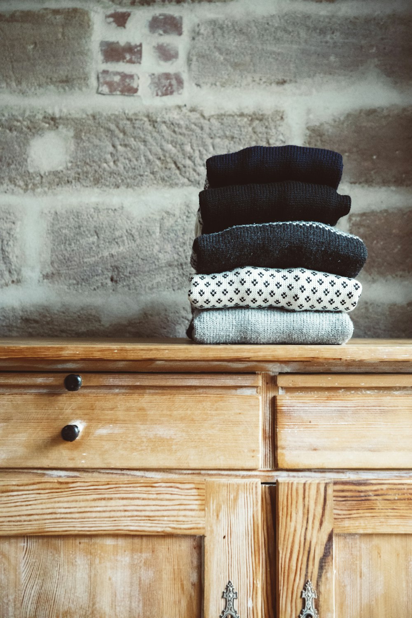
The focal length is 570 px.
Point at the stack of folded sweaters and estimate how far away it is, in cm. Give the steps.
Location: (274, 249)
Edge pixels: (268, 342), (278, 148)
Apparent size = √((278 − 268)² + (342 − 148)²) = 194 px
Actual size ≈ 35.1 cm
Depth = focal length × actual size / apparent size = 570 × 35.1 / 194 = 103.1 cm
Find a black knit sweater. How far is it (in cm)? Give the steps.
Location: (279, 248)
Edge pixels: (193, 248), (365, 248)
Apparent size = 365 − 193 = 172 px
Actual size ≈ 30.8 cm
Depth = focal length × actual size / apparent size = 570 × 30.8 / 172 = 102.1 cm
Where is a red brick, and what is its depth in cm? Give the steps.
Location: (120, 52)
Edge pixels: (100, 49), (141, 55)
Apparent size = √((141 − 100)² + (55 − 49)²) = 41 px
Actual size ≈ 10.6 cm
Depth = focal length × actual size / apparent size = 570 × 10.6 / 41 = 147.4 cm
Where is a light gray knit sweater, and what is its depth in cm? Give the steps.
Location: (270, 326)
Edge pixels: (190, 326), (352, 327)
Apparent size = √((352 − 190)² + (327 − 326)²) = 162 px
Actual size ≈ 29.1 cm
Depth = focal length × actual size / apparent size = 570 × 29.1 / 162 = 102.4 cm
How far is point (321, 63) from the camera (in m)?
1.457
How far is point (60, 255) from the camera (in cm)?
147.9
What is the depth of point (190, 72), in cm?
145.8
